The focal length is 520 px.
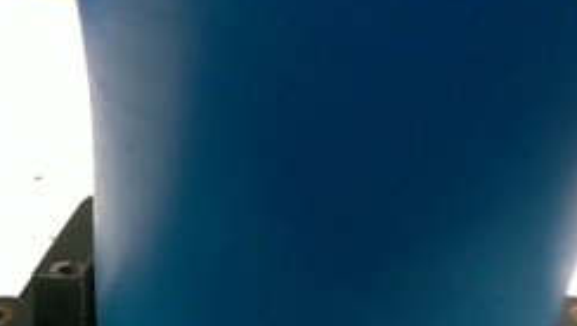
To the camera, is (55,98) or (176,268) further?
(55,98)

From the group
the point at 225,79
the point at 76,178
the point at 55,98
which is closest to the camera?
the point at 225,79

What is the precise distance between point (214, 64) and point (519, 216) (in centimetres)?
3.0

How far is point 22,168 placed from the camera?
217mm

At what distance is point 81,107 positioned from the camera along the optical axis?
0.268m

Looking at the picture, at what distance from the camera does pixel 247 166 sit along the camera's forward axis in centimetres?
4.5

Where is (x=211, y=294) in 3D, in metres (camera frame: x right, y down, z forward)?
(-0.008, 0.013, 0.051)

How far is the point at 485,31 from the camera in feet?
0.132

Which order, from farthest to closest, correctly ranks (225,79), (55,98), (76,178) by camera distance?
(55,98)
(76,178)
(225,79)

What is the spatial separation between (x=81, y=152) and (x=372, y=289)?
0.212 m

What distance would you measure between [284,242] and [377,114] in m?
0.014

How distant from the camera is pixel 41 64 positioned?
307mm

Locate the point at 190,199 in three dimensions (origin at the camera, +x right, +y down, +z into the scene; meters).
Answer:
(-0.009, 0.003, 0.048)

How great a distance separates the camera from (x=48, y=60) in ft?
1.033

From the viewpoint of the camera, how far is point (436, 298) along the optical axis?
5.1 centimetres

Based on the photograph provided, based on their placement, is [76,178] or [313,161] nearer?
[313,161]

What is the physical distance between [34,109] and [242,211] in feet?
0.834

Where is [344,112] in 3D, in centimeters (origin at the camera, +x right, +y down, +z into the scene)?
(0.4, -0.4, 4.2)

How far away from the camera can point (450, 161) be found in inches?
1.76

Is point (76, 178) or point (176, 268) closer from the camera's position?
point (176, 268)

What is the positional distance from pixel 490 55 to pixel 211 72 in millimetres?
21

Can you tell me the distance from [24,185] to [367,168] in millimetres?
203

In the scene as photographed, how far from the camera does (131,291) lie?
57 millimetres
